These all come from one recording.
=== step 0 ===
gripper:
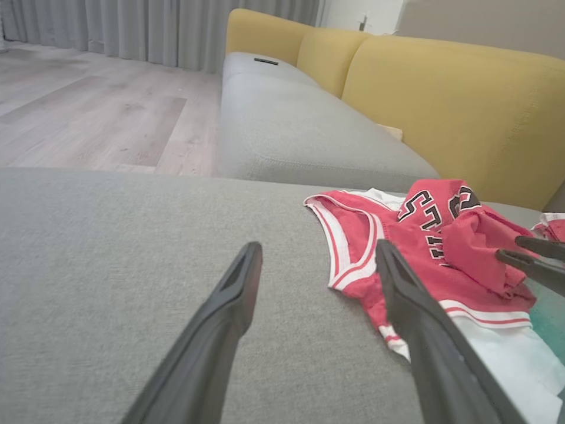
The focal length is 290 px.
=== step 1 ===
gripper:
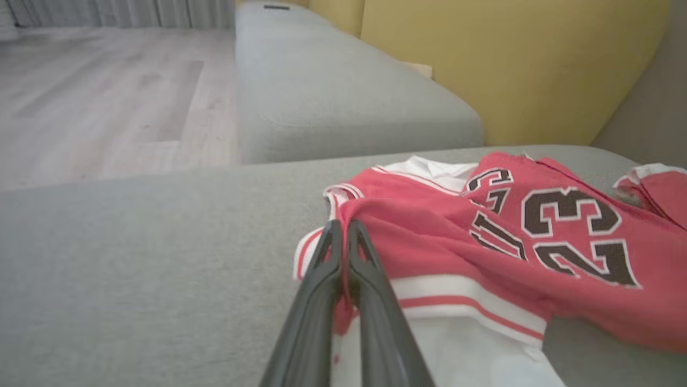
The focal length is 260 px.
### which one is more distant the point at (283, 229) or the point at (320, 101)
point at (320, 101)

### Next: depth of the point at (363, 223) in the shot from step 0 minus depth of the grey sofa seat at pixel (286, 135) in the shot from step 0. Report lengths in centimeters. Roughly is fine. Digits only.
-38

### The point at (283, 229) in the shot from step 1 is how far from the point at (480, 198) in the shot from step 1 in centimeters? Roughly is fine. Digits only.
17

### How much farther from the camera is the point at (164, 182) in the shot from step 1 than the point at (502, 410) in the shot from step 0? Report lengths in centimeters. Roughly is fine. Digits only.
22

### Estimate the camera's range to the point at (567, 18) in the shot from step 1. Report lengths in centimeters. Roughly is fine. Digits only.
50

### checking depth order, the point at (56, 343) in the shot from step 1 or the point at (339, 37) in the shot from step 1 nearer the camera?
point at (56, 343) in the shot from step 1

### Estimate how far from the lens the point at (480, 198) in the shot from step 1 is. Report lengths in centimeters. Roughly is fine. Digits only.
23

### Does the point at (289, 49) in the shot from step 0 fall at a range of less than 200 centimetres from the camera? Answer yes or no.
no

